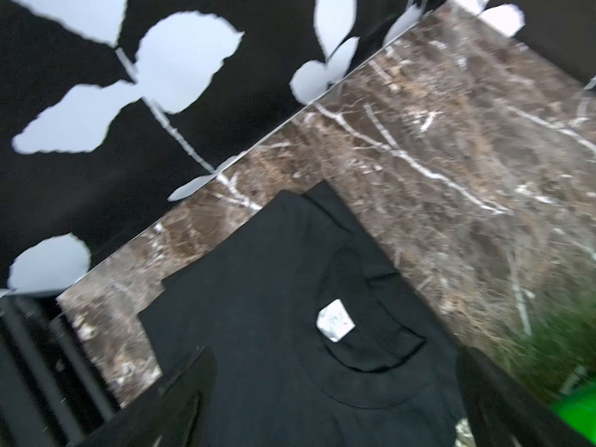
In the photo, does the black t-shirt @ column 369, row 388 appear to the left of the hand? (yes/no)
No

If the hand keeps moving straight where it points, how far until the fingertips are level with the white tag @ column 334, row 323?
113 millimetres

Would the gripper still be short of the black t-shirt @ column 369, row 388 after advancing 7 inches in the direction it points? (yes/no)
No

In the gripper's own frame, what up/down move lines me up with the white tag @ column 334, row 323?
Down 110 millimetres

